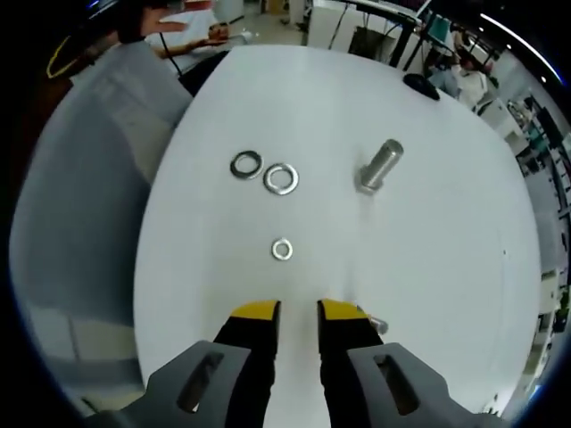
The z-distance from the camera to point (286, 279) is fifteen centimetres.
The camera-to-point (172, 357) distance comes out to twelve centimetres.
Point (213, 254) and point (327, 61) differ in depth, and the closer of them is point (213, 254).
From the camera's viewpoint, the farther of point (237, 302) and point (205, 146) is point (205, 146).
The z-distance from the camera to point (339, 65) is twenty-eight centimetres.
